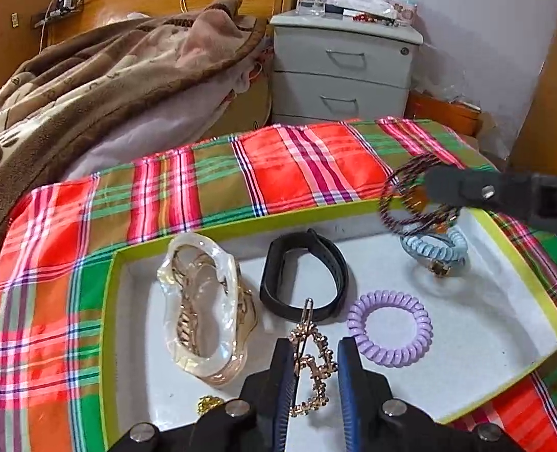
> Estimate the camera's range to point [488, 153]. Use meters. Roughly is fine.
Point [488, 153] has a depth from the camera of 1.20 m.
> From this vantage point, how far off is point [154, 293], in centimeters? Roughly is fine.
In camera coordinates, point [154, 293] has a depth of 20 cm.
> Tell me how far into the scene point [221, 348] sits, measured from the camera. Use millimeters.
From where the picture was taken, point [221, 348] is about 140 mm away.
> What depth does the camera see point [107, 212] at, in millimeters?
Point [107, 212] has a depth from the camera of 262 mm.
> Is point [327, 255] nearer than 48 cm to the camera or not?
yes
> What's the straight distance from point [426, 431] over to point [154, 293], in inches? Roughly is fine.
Going straight from point [426, 431] to point [154, 293] covers 7 in.
